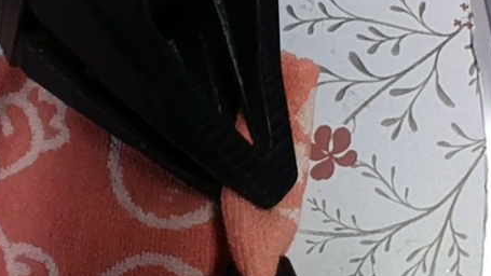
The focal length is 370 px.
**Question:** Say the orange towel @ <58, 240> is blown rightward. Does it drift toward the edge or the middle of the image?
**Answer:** The middle.

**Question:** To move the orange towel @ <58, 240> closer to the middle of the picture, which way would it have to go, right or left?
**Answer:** Right.

